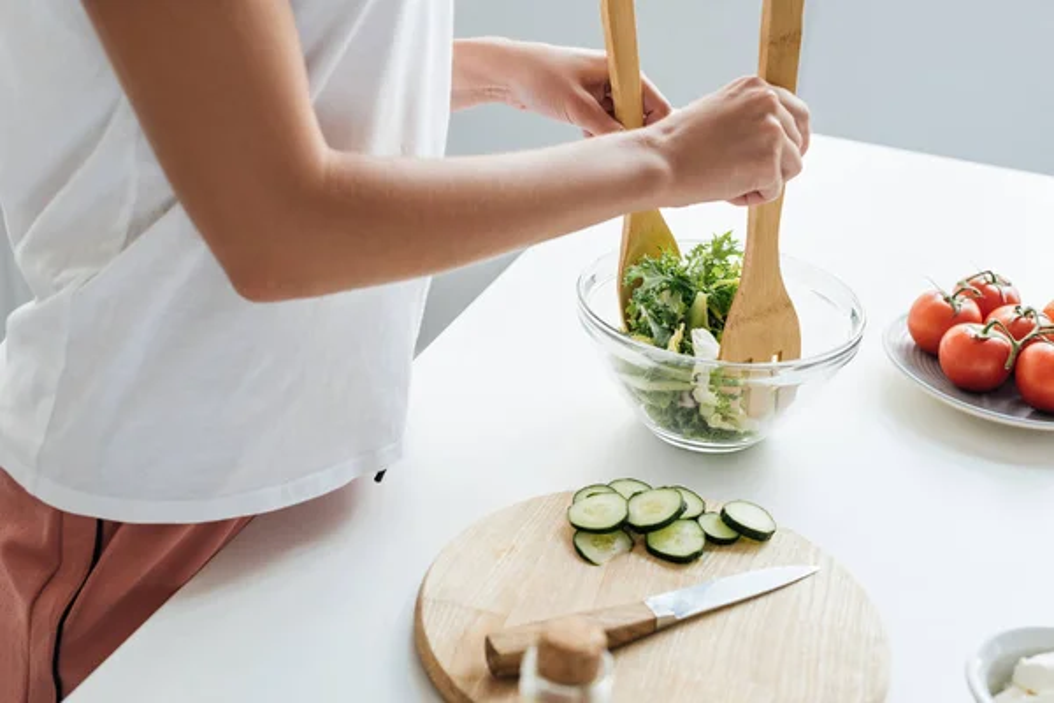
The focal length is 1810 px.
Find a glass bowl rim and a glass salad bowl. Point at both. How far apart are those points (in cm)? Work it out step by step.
Glass bowl rim: pixel (708, 362), depth ~ 138.5 cm
Glass salad bowl: pixel (712, 382), depth ~ 139.5 cm
Offset in the image plane ~ 1.5 cm
Depth offset = 139.5 - 138.5 = 1.0 cm
Total distance = sqrt(offset in the image plane**2 + depth offset**2) = sqrt(1.5**2 + 1.0**2) = 1.8 cm
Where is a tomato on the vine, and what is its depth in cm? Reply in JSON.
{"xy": [977, 357], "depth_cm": 153.6}
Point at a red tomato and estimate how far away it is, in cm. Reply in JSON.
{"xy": [938, 317], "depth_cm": 160.0}
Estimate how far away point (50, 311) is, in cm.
126.1
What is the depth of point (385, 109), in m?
1.247
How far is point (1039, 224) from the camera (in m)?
1.967
